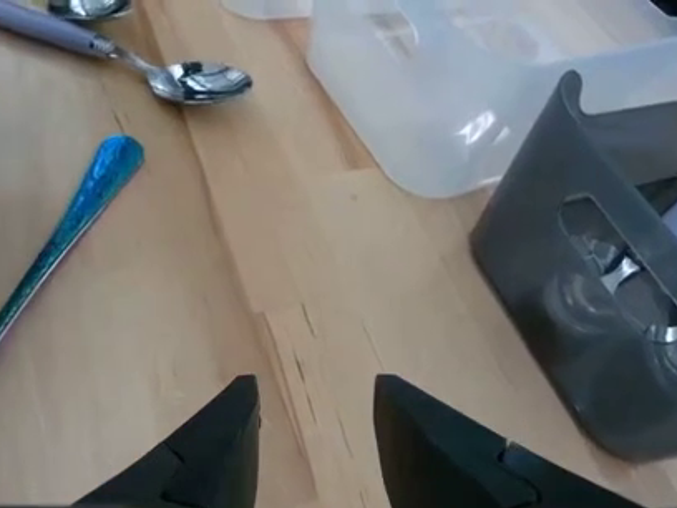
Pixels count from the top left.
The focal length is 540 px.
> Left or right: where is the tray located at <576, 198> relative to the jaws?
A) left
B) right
B) right
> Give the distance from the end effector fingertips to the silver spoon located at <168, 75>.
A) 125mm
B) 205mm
B) 205mm
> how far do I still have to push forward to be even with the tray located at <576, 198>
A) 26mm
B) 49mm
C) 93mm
C) 93mm
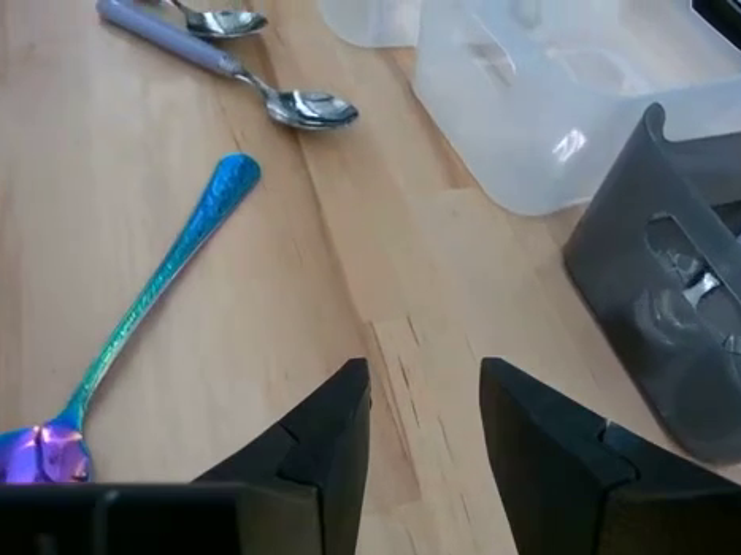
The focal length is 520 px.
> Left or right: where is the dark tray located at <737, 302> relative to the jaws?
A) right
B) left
A) right
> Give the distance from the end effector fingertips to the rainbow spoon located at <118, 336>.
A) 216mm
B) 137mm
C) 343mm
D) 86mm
B) 137mm
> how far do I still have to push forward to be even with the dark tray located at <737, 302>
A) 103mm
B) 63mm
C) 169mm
B) 63mm
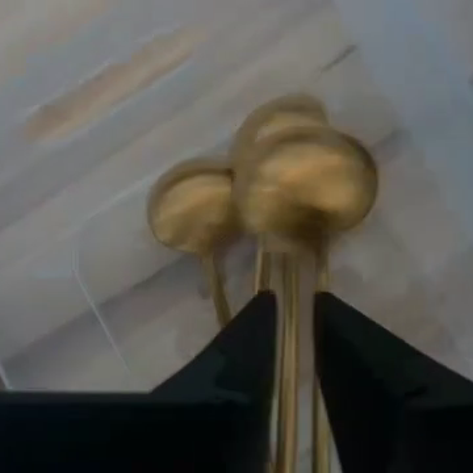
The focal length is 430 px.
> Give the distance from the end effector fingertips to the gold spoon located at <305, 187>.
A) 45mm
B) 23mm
A) 45mm
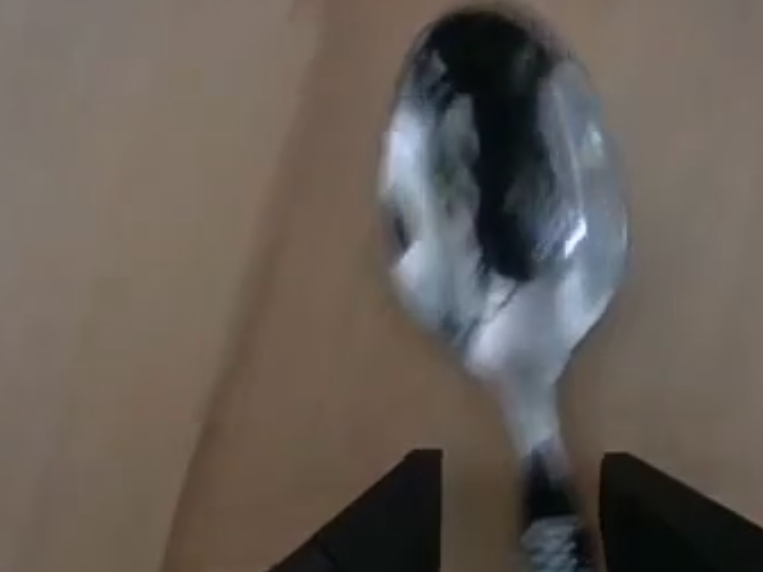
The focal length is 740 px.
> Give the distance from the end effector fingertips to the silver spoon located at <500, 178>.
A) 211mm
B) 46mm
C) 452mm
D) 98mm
B) 46mm
